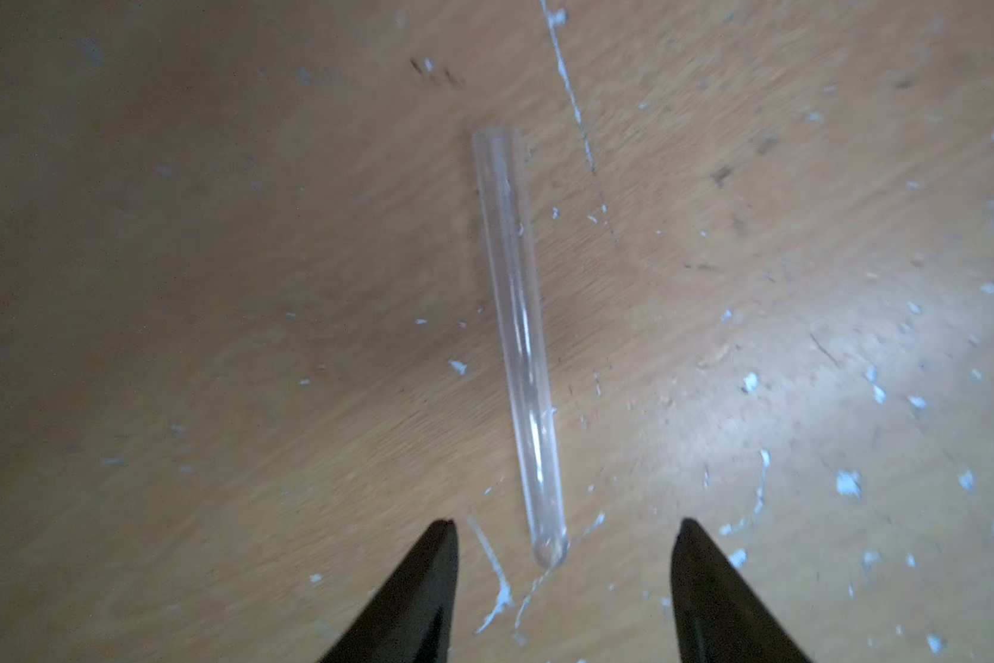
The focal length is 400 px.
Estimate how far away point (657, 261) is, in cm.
13.4
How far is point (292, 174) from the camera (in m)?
0.14
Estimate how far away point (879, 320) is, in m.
0.13
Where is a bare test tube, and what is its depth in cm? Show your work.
Location: (497, 147)
Endpoints: (494, 127), (555, 567)
Apparent span = √((555 - 494)² + (567 - 127)²) = 444 px
True span ≈ 15.7 cm
Depth = focal length · true span / apparent span = 400 · 15.7 / 444 = 14.1 cm
